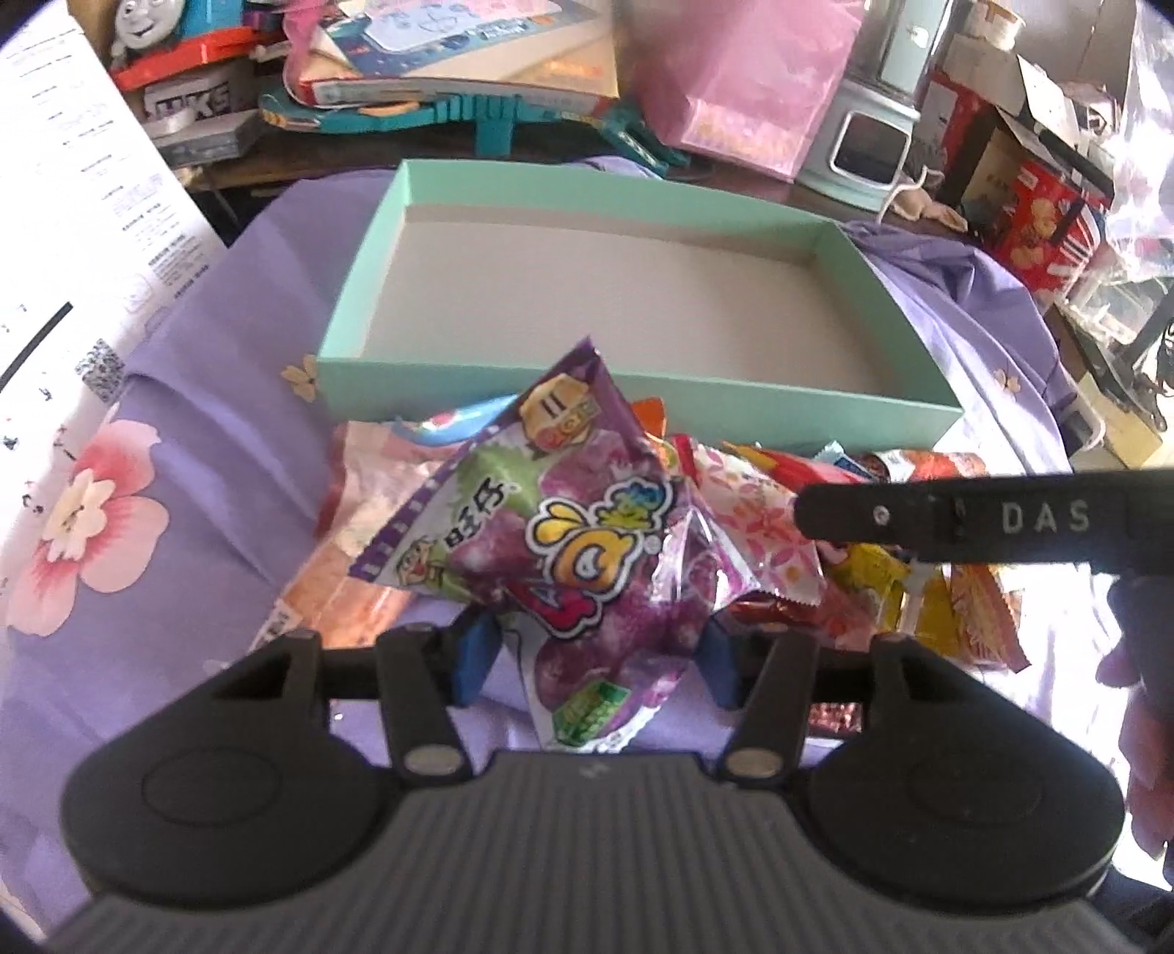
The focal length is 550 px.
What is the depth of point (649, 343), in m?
0.347
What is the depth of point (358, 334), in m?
0.286
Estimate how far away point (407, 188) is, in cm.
37.1
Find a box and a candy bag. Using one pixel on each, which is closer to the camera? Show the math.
Box: pixel (739, 310), depth ≈ 39.4 cm
Candy bag: pixel (556, 521), depth ≈ 13.2 cm
Compare the depths: 13.2 < 39.4
Closer: candy bag
